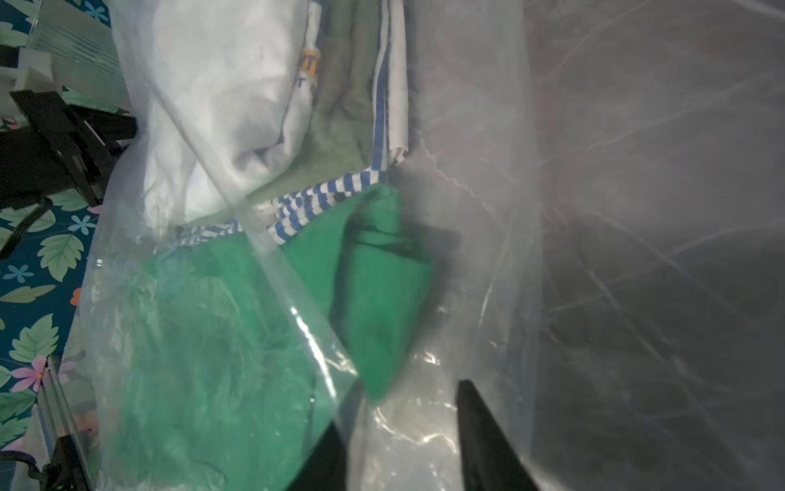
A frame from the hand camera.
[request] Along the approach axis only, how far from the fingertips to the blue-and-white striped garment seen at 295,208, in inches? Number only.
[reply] 2.7
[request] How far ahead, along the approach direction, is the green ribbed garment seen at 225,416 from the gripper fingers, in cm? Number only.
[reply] 4.4
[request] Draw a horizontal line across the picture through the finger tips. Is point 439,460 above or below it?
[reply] below
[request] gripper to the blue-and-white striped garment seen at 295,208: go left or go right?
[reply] left
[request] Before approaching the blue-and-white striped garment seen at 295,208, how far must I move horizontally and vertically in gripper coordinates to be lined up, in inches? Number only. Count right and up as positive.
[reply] -2.1, 1.6
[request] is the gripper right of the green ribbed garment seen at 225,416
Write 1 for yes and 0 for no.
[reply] 1
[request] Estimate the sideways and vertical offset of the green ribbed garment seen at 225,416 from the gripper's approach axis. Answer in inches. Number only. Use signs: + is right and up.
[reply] -4.3, -3.1
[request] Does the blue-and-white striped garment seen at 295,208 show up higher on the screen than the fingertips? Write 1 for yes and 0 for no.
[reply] 1
